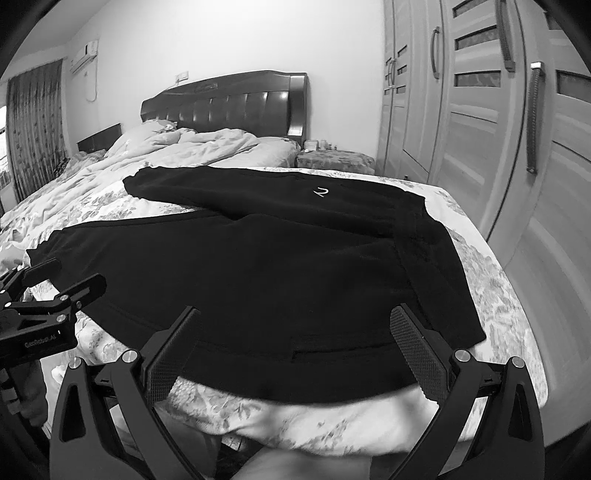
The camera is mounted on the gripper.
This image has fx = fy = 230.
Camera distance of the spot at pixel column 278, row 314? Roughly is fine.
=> ~221 millimetres
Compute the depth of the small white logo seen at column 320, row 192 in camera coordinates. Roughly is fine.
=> ~458 millimetres
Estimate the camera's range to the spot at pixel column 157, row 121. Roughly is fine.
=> ~1567 millimetres
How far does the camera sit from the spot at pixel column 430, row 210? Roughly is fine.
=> ~419 millimetres
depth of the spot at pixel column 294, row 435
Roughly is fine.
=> ~131 millimetres
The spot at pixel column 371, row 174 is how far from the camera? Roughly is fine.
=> ~1460 millimetres
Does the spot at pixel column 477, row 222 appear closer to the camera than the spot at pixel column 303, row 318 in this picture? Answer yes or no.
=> no
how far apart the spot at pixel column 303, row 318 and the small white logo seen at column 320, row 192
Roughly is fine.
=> ~304 millimetres
